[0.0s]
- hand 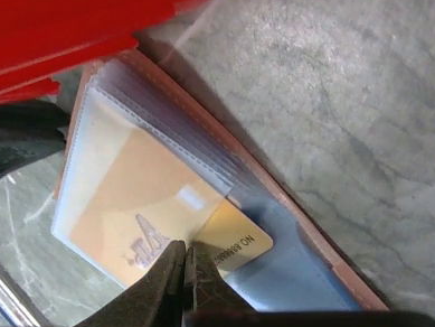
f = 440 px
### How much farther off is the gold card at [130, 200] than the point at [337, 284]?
2.6 cm

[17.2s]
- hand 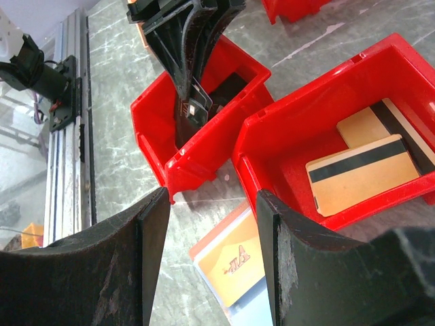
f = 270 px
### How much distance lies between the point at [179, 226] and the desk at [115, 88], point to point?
31.9 cm

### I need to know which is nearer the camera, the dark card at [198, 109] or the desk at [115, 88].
The dark card

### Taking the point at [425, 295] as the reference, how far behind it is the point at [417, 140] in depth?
20.5 cm

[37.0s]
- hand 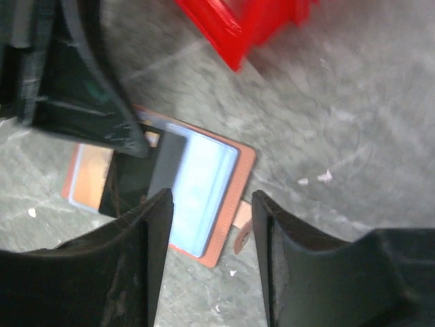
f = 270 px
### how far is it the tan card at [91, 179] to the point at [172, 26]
14.7 cm

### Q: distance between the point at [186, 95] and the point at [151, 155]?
5.6 cm

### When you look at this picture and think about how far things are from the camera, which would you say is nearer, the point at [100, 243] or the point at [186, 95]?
The point at [100, 243]

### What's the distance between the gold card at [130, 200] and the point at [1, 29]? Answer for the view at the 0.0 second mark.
9.5 cm

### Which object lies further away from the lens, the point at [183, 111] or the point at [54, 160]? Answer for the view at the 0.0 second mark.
The point at [54, 160]

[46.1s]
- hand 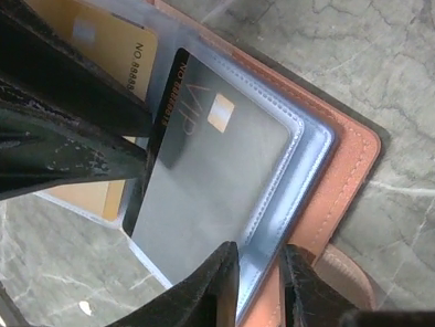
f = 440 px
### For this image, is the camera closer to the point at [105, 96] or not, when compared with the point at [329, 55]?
Nope

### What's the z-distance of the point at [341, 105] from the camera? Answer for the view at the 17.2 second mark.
25.8 cm

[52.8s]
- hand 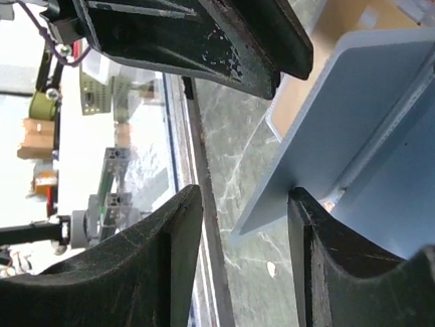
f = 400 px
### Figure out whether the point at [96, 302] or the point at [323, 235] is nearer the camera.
The point at [96, 302]

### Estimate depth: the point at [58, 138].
291.6 cm

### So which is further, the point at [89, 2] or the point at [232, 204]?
The point at [232, 204]

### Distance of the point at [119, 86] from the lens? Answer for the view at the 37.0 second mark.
19.2 cm

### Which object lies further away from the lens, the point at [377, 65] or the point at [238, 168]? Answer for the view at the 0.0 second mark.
The point at [238, 168]

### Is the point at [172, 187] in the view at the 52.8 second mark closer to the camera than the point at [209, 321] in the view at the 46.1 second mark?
Nope

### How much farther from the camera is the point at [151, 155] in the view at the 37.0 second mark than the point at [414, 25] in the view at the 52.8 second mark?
8.6 cm

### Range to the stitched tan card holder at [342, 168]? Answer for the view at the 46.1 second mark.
13.2 cm

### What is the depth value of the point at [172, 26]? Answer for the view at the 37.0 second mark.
21.4 cm

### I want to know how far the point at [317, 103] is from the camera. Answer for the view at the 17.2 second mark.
24.4 cm

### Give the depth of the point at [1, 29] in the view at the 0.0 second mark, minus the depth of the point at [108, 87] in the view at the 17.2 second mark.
-45.6 cm

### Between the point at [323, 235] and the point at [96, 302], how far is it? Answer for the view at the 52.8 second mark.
5.4 cm

